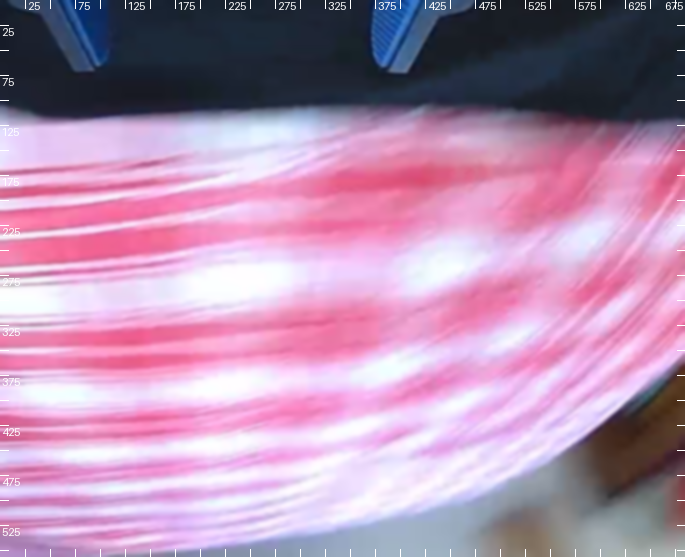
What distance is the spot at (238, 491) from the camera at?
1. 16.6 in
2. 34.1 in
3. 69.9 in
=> 2. 34.1 in
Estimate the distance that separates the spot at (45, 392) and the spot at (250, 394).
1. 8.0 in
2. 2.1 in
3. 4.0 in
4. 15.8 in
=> 1. 8.0 in
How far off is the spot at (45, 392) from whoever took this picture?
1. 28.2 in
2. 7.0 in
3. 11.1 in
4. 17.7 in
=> 4. 17.7 in
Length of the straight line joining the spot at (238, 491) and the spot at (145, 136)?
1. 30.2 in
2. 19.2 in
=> 1. 30.2 in
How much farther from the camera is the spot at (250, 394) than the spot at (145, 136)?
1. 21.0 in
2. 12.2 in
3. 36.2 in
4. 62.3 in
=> 2. 12.2 in
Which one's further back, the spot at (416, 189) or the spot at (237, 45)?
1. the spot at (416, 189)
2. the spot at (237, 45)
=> 1. the spot at (416, 189)
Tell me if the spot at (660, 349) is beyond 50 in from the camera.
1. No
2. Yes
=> 1. No
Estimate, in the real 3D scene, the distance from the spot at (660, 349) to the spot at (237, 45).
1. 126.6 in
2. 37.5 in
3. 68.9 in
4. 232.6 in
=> 2. 37.5 in
